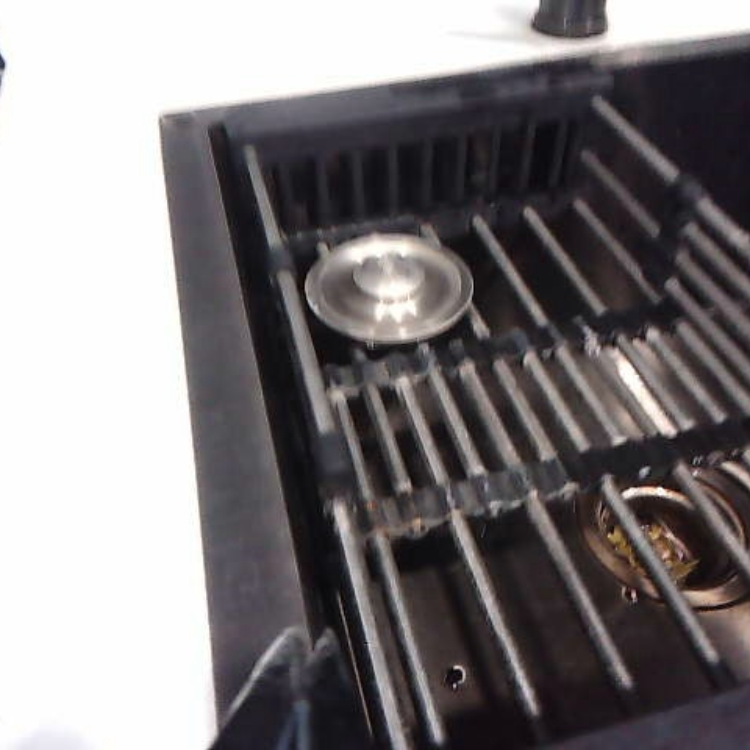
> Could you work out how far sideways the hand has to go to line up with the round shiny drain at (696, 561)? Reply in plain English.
In the left-right direction, the round shiny drain at (696, 561) is displaced from the claw by 20.2 cm right.
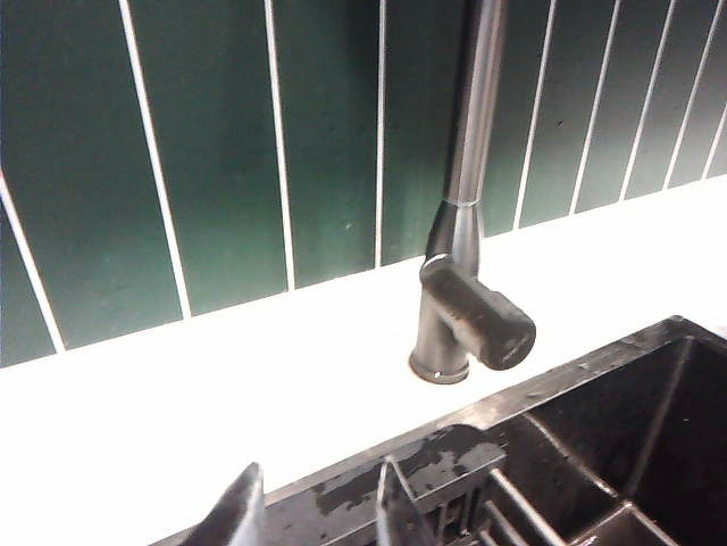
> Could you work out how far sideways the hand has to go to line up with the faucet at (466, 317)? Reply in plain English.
In the left-right direction, the faucet at (466, 317) is displaced from the claw by 6.0 cm right.
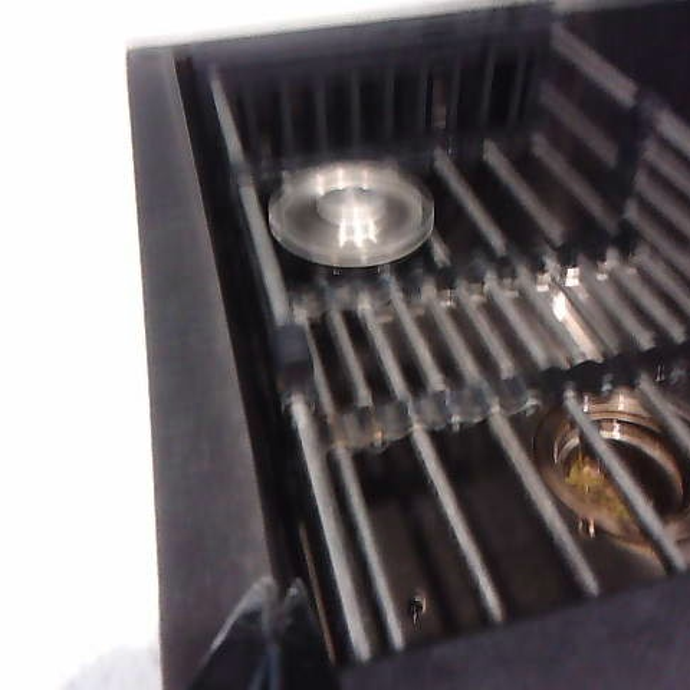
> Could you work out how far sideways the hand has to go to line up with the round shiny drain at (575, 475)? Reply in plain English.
In the left-right direction, the round shiny drain at (575, 475) is displaced from the claw by 15.1 cm right.
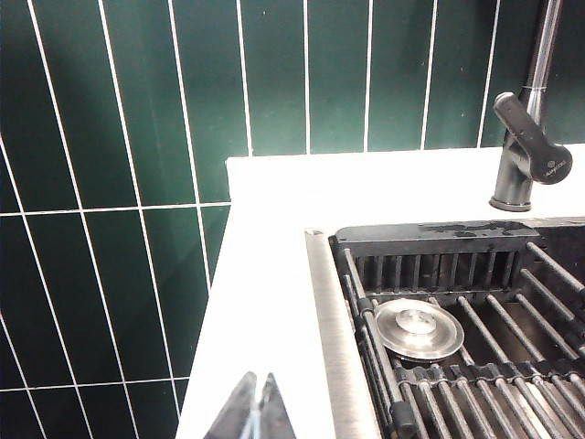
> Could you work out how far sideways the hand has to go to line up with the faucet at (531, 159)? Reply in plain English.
In the left-right direction, the faucet at (531, 159) is displaced from the claw by 24.3 cm right.
